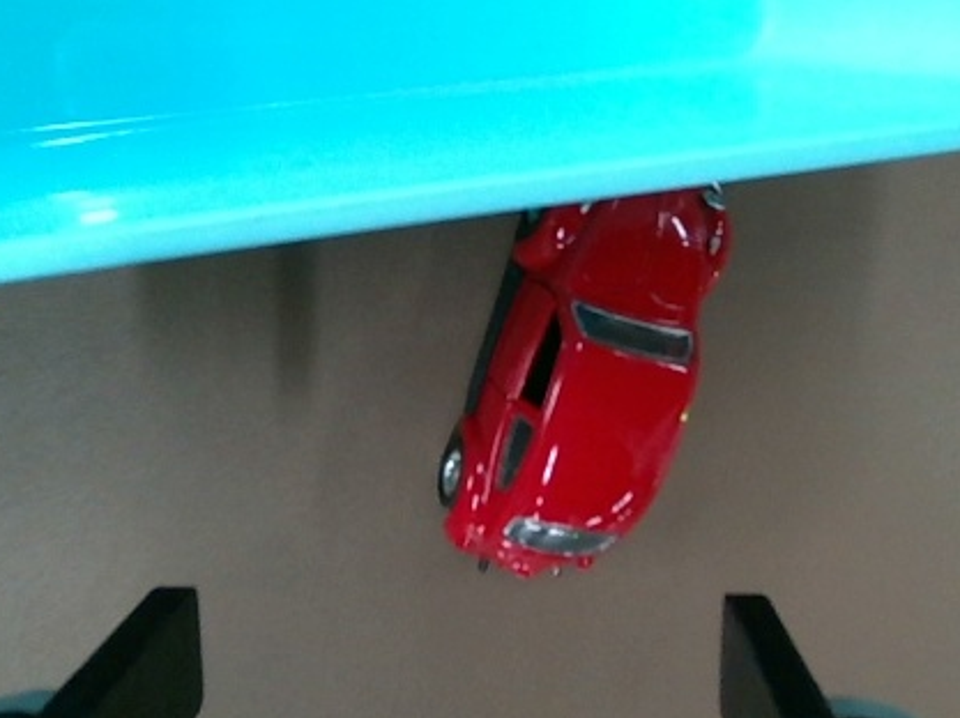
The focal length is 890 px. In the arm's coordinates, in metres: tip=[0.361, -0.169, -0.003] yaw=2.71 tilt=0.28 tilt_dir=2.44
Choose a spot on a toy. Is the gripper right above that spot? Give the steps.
Toy: pixel (560, 447)
Going straight down, the gripper lands at: (425, 506)
Error right in the image ≈ 0.024 m
Error up in the image ≈ 0.023 m
Image right, in the arm's axes = (cos(yaw), sin(yaw)) = (cos(2.71), sin(2.71)) = (-0.908, 0.418)
Image up, in the arm's axes = (-sin(yaw), cos(yaw)) = (-0.418, -0.908)
Move = error right × image right + error up × image up = 0.024 × (-0.908, 0.418) + 0.023 × (-0.418, -0.908) = (-0.031, -0.011) m
New position = tip + move = (0.361, -0.169) + (-0.031, -0.011) = (0.330, -0.180) m
Distance to move = √((-0.031)² + (-0.011)²) = 0.033 m
Lined up (within 0.02 m)? 0.033 ≥ 0.02, so no
